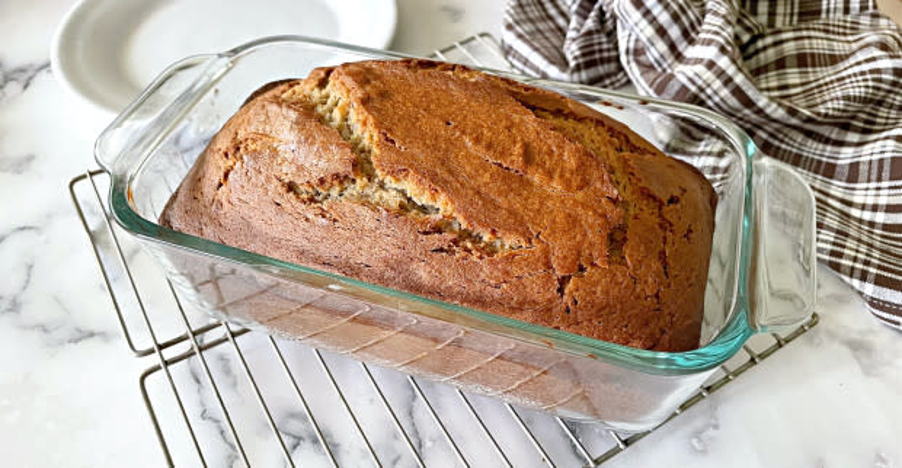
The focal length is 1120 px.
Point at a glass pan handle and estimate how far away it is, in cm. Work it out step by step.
Location: (781, 249)
Edge pixels: (779, 162), (783, 330)
Span in the image = √((783 − 779)² + (330 − 162)²) = 168 px
Physical span ≈ 6.3 cm
Depth = focal length × physical span / span in the image = 1120 × 6.3 / 168 = 42.0 cm
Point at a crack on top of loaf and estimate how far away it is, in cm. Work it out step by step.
Location: (380, 183)
Edge pixels: (281, 96), (499, 253)
Span in the image = √((499 − 281)² + (253 − 96)²) = 269 px
Physical span ≈ 9.5 cm
Depth = focal length × physical span / span in the image = 1120 × 9.5 / 269 = 39.6 cm
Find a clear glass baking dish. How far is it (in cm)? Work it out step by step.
Location: (438, 327)
Edge pixels: (112, 188), (811, 310)
Span in the image = √((811 − 112)² + (310 − 188)²) = 710 px
Physical span ≈ 25.5 cm
Depth = focal length × physical span / span in the image = 1120 × 25.5 / 710 = 40.2 cm
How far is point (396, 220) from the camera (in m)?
0.388
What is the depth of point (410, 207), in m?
0.393
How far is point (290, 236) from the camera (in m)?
0.396
